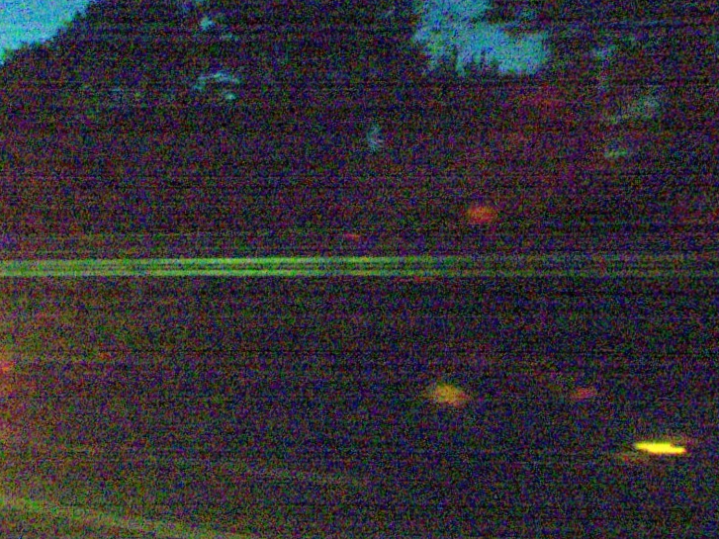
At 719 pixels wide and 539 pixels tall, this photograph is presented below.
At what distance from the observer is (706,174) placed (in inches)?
680

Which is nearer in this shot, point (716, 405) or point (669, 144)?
point (716, 405)

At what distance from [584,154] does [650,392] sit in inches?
251

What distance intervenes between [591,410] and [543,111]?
7745 millimetres

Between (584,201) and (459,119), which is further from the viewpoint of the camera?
(459,119)

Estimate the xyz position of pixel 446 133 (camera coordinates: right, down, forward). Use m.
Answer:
(3.28, -5.16, 39.04)

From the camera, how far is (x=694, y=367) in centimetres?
1231

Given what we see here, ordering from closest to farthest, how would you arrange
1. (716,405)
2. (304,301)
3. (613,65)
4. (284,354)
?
(716,405) → (284,354) → (304,301) → (613,65)

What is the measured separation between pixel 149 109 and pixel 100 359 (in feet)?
101

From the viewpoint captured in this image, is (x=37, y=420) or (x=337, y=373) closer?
(x=37, y=420)

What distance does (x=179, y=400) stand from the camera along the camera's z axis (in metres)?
11.3

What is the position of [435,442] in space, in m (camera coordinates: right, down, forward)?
(0.65, 1.49, 8.95)

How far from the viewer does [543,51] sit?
59.6 feet

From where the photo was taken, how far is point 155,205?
44562 millimetres

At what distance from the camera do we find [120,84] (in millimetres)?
46310

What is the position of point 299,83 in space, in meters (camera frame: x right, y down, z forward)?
(-2.84, -8.20, 44.68)

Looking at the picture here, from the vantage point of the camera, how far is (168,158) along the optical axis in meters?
45.0

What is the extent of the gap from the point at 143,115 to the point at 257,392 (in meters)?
34.4

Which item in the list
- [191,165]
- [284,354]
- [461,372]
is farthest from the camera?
[191,165]

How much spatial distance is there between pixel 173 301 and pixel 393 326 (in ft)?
14.5

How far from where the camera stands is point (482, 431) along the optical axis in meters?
9.69

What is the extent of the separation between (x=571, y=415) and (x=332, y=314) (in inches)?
200

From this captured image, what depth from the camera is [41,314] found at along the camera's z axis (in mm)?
17420
